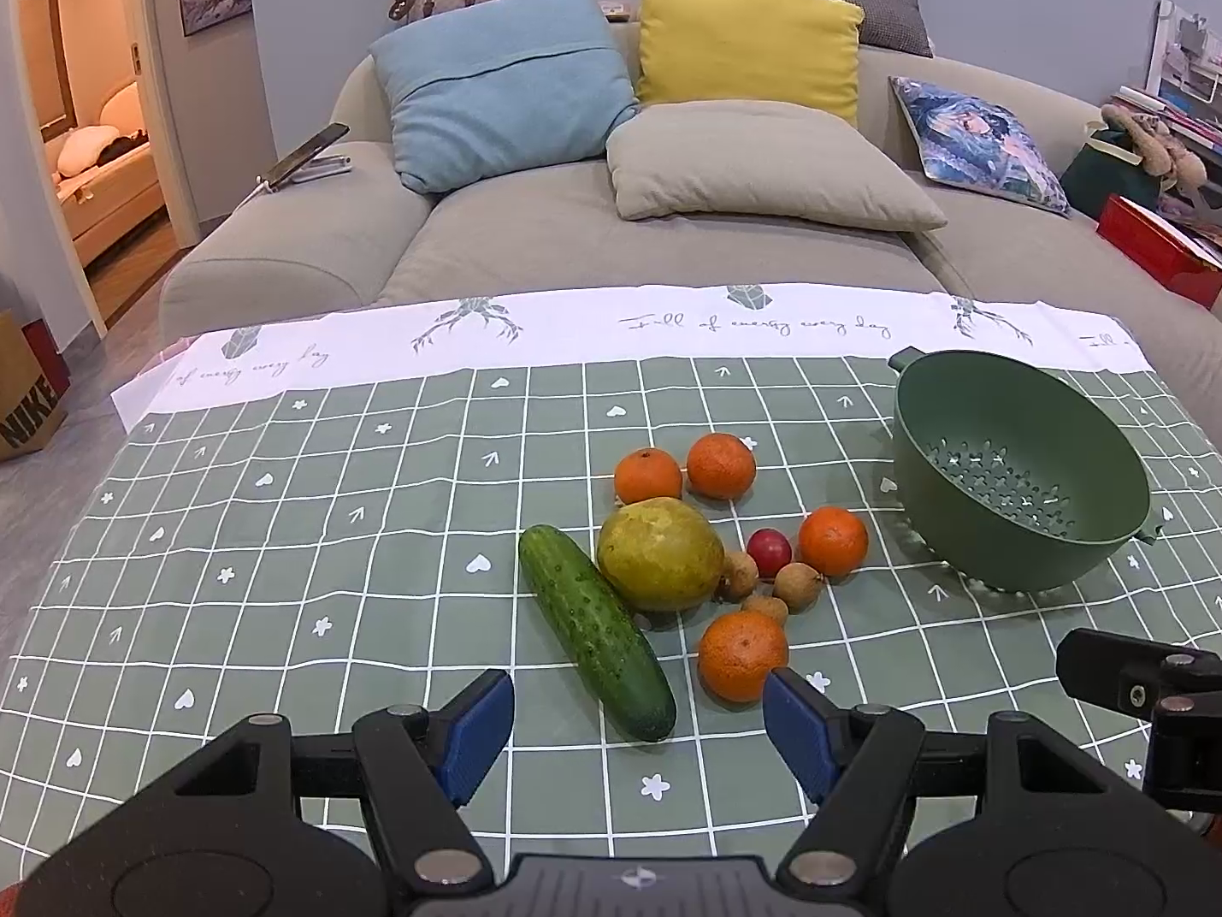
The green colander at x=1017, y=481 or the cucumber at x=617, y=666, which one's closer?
the cucumber

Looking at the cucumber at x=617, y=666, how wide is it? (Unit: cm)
around 3.8 centimetres

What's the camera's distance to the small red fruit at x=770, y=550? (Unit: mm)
around 369 millimetres

